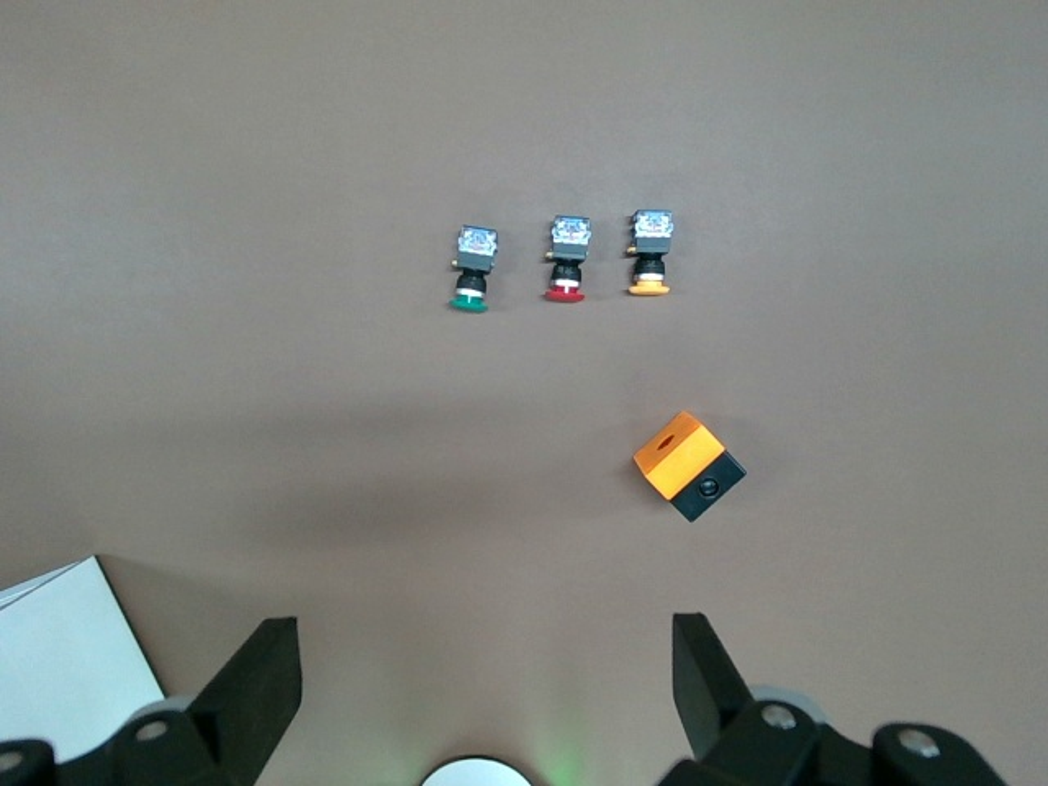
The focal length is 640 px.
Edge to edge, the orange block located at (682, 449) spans 0.07 m.
